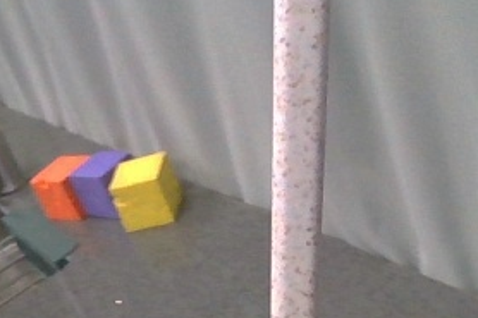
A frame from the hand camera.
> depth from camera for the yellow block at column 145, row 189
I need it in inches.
30.0
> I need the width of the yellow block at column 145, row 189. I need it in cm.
7.9
